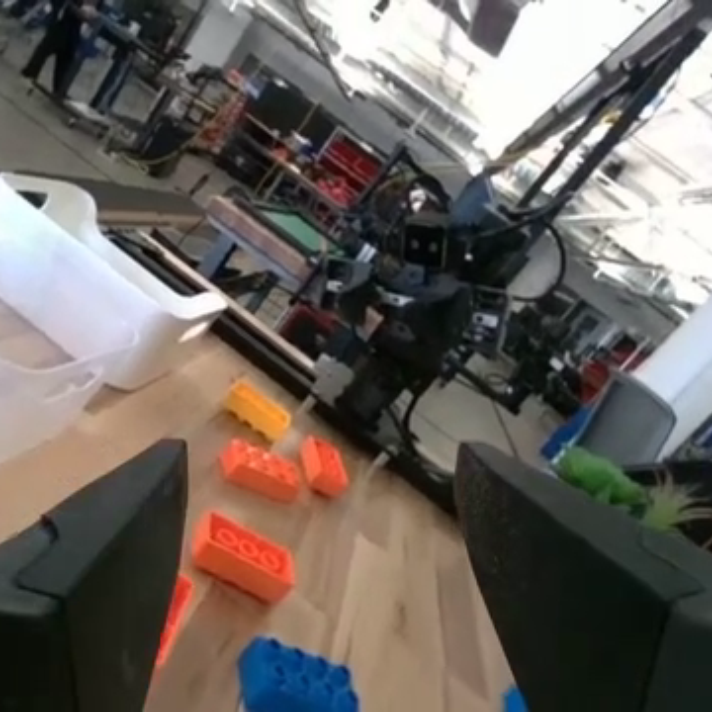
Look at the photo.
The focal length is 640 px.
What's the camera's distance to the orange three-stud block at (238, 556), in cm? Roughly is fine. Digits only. 38
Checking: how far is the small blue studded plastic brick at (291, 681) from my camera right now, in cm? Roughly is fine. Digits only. 32
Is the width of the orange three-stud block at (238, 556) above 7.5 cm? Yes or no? no
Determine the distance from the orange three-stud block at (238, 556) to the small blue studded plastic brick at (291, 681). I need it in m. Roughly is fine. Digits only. 0.08
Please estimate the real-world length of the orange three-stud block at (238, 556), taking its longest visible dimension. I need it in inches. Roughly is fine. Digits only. 3
